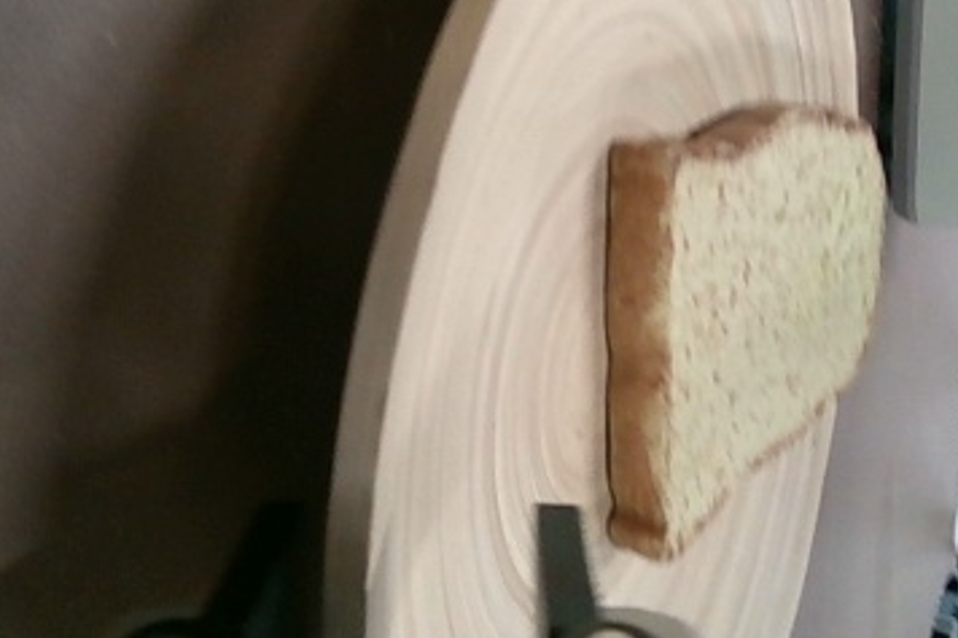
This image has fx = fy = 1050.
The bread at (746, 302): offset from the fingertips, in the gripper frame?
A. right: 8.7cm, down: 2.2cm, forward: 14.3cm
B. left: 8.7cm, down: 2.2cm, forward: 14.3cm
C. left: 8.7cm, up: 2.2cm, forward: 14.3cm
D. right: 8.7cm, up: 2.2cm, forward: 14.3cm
D. right: 8.7cm, up: 2.2cm, forward: 14.3cm

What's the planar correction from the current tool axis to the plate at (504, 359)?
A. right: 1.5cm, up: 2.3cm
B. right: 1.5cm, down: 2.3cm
A. right: 1.5cm, up: 2.3cm

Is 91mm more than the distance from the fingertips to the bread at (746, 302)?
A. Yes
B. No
B. No

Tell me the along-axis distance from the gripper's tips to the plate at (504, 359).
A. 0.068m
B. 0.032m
A. 0.068m

